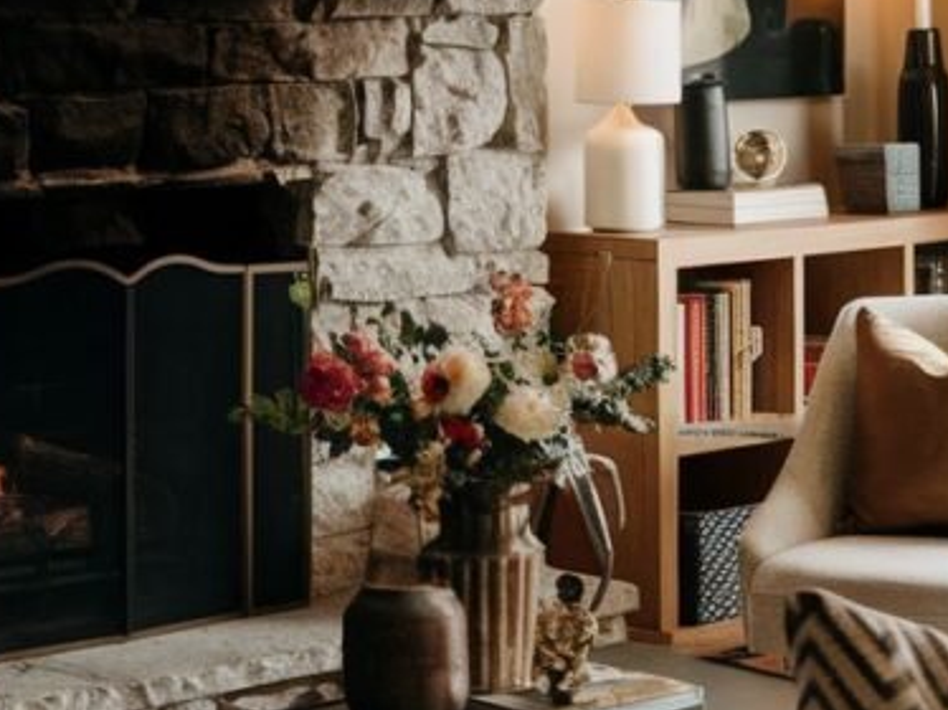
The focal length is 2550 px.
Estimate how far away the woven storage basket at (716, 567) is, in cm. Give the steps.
Edges: (716, 509), (714, 625)
Actual size ≈ 23.5 cm
Apparent size = sqrt((716 - 714)^2 + (625 - 509)^2) = 116 px
Depth = focal length * actual size / apparent size = 2550 * 23.5 / 116 = 516.6 cm
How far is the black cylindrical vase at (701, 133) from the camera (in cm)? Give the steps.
Edges: (702, 74), (705, 192)
Actual size ≈ 25.0 cm
Apparent size = sqrt((705 - 702)^2 + (192 - 74)^2) = 118 px
Depth = focal length * actual size / apparent size = 2550 * 25.0 / 118 = 540.3 cm
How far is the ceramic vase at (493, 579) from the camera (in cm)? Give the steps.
Edges: (473, 487), (512, 693)
Actual size ≈ 28.2 cm
Apparent size = sqrt((512 - 473)^2 + (693 - 487)^2) = 210 px
Depth = focal length * actual size / apparent size = 2550 * 28.2 / 210 = 342.4 cm
